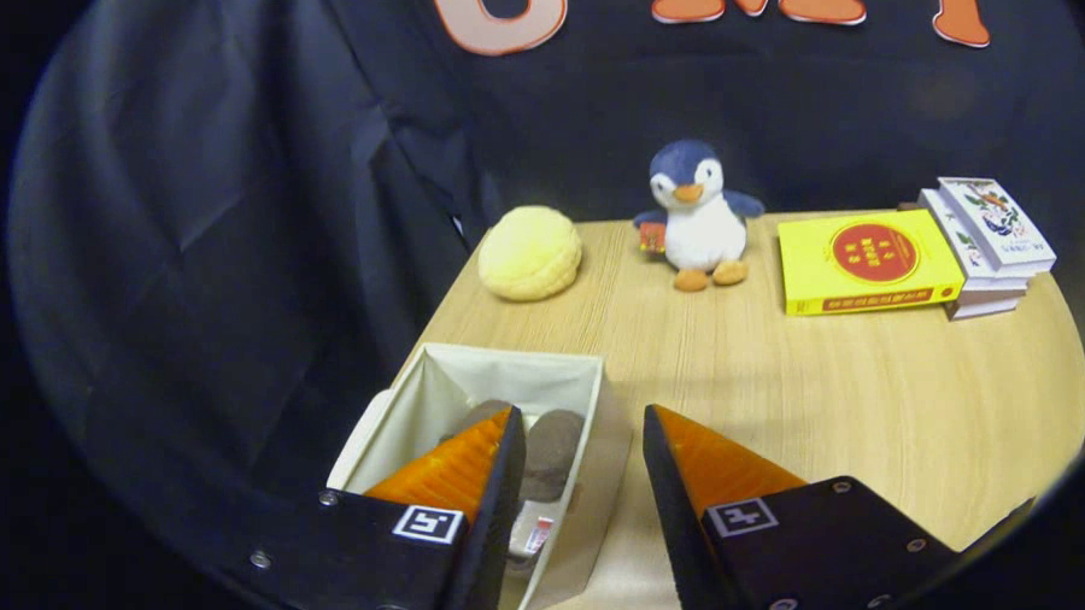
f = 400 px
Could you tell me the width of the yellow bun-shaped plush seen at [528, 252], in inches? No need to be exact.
6 in

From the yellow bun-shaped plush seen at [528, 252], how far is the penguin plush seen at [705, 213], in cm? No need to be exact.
26 cm

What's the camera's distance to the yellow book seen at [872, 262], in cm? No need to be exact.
44 cm

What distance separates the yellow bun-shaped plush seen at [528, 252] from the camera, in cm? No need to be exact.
58 cm

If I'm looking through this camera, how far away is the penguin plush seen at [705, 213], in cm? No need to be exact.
52 cm

